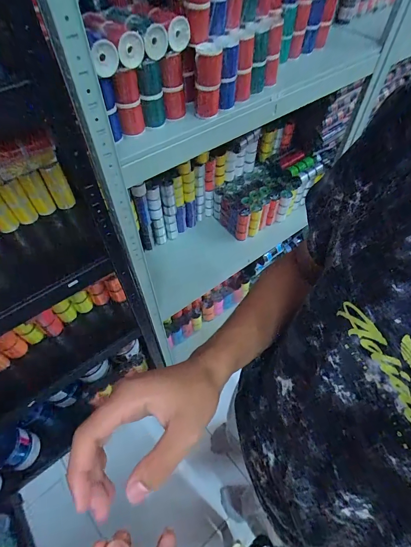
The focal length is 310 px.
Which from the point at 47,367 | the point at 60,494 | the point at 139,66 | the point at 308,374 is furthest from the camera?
the point at 60,494

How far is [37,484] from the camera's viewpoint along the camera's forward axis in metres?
1.133

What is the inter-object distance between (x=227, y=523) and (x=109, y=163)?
1247mm

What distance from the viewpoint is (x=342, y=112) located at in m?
1.061

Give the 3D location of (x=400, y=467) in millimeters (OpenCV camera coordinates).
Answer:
(130, 130, 206)

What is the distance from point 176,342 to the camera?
1.354m

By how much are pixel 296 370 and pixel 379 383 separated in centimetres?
9.6

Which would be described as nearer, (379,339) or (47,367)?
(379,339)

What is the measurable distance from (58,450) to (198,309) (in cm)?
77.8

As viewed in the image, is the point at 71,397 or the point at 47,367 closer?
the point at 47,367

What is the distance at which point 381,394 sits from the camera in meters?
0.223

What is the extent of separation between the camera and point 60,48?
14.51 inches

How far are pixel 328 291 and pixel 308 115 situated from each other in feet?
3.294

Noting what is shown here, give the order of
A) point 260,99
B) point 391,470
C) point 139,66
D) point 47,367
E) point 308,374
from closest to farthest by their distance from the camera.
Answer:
point 391,470 < point 308,374 < point 139,66 < point 260,99 < point 47,367

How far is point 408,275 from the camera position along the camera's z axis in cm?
20.1

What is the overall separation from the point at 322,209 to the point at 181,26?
37.0 centimetres

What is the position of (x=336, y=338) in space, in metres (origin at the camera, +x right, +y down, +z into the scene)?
(0.107, 0.053, 0.252)

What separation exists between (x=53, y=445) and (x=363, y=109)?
1.583 meters

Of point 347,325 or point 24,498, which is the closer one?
point 347,325

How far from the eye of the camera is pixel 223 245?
1.210 meters

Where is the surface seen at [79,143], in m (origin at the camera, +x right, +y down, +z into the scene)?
(-0.207, -0.213, 0.507)

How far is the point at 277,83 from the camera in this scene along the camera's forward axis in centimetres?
64.5

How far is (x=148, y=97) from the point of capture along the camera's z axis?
520 millimetres
